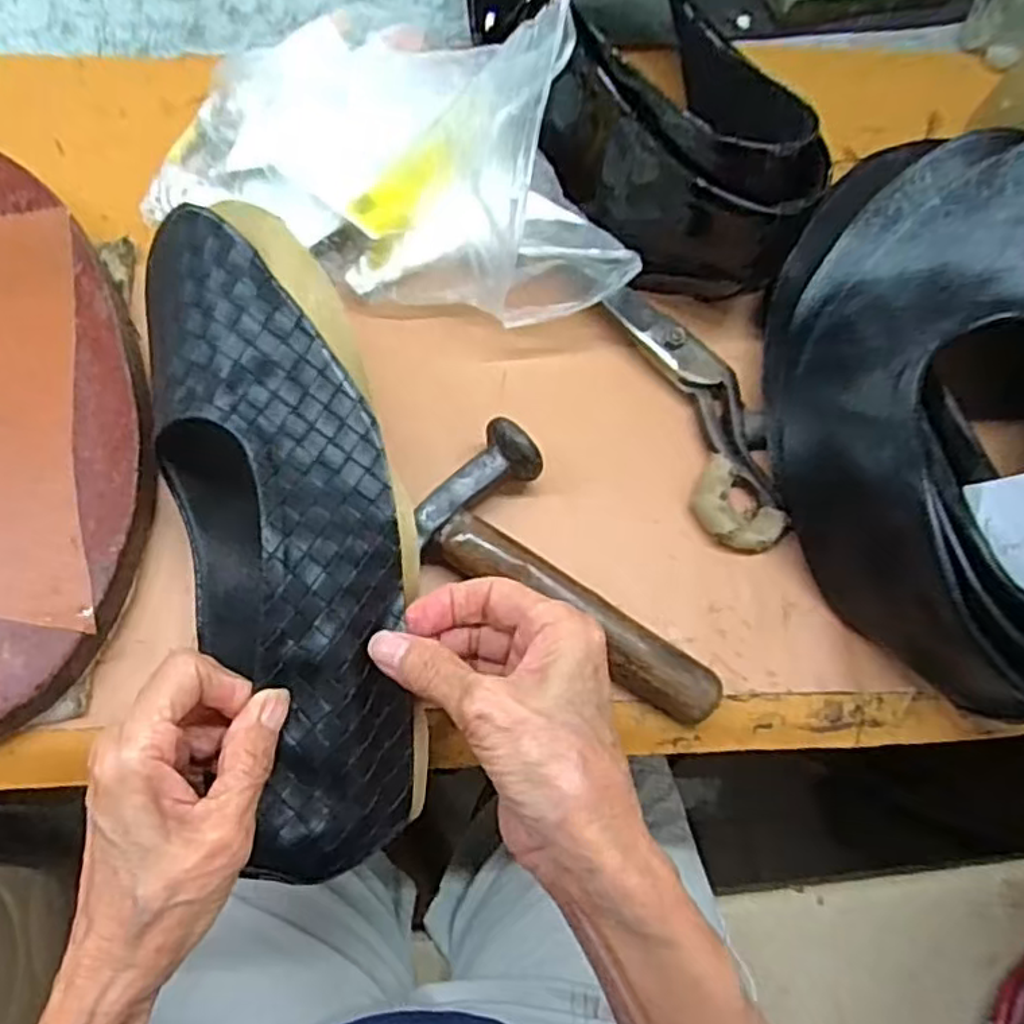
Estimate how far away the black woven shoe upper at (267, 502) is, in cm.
30.3
